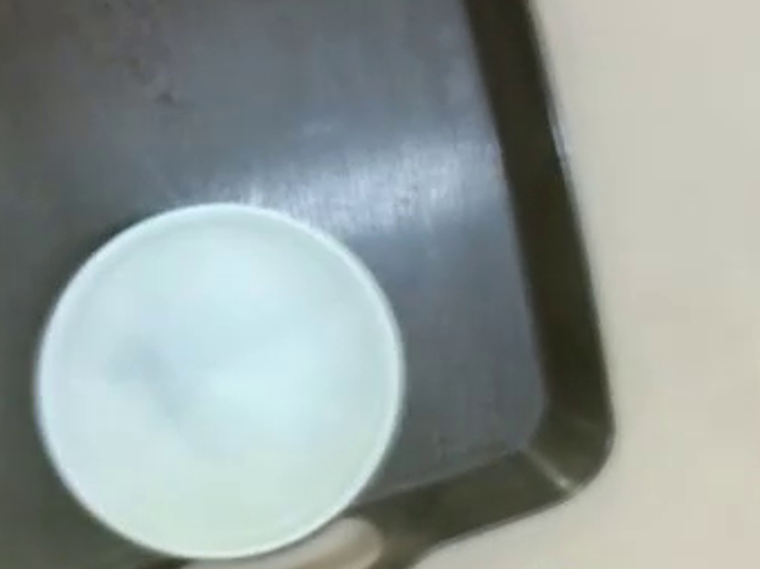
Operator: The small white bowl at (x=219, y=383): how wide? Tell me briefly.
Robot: Approximately 11.4 cm.
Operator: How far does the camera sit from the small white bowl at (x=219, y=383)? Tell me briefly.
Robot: About 29.7 cm.
